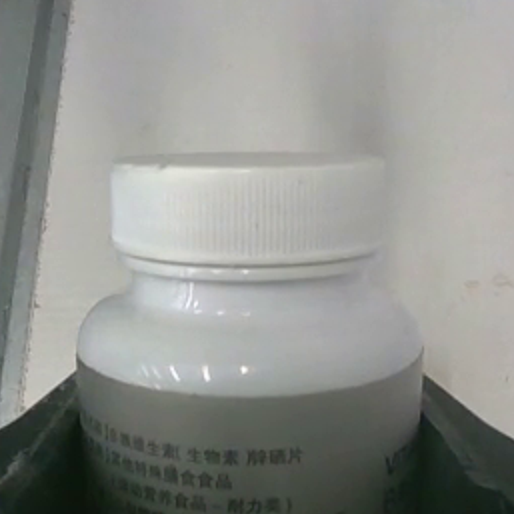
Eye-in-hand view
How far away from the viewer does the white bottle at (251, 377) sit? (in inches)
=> 4 inches from the camera.
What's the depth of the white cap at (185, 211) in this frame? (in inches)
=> About 4 inches.
